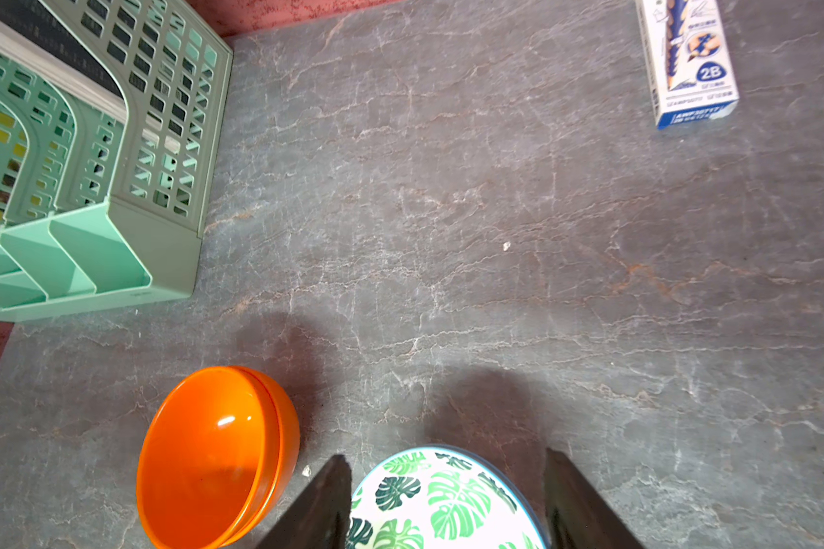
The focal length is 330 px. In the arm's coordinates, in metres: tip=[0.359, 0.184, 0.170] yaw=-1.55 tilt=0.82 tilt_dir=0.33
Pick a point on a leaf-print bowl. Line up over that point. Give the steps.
Leaf-print bowl: pixel (442, 520)
Going straight down, the gripper lands at: (510, 429)
Error right in the picture ≈ -0.045 m
Error up in the picture ≈ -0.052 m
Picture right, in the arm's axes = (cos(yaw), sin(yaw)) = (cos(-1.55), sin(-1.55)) = (0.021, -1.000)
Picture up, in the arm's axes = (-sin(yaw), cos(yaw)) = (1.000, 0.021)
Move = error right × picture right + error up × picture up = -0.045 × (0.021, -1.000) + (-0.052) × (1.000, 0.021) = (-0.053, 0.044) m
Target = tip + move = (0.359, 0.184) + (-0.053, 0.044) = (0.306, 0.228) m
Length of the move = √((-0.053)² + 0.044²) = 0.069 m
Lined up already (within 0.02 m)? 0.069 ≥ 0.02, so no
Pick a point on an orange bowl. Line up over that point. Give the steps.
Orange bowl: pixel (211, 460)
Going straight down, the gripper lands at: (510, 429)
Error right in the picture ≈ -0.237 m
Error up in the picture ≈ -0.026 m
Picture right, in the arm's axes = (cos(yaw), sin(yaw)) = (cos(-1.55), sin(-1.55)) = (0.021, -1.000)
Picture up, in the arm's axes = (-sin(yaw), cos(yaw)) = (1.000, 0.021)
Move = error right × picture right + error up × picture up = -0.237 × (0.021, -1.000) + (-0.026) × (1.000, 0.021) = (-0.031, 0.236) m
Target = tip + move = (0.359, 0.184) + (-0.031, 0.236) = (0.328, 0.420) m
Length of the move = √((-0.031)² + 0.236²) = 0.238 m
Lined up already (within 0.02 m)? 0.238 ≥ 0.02, so no
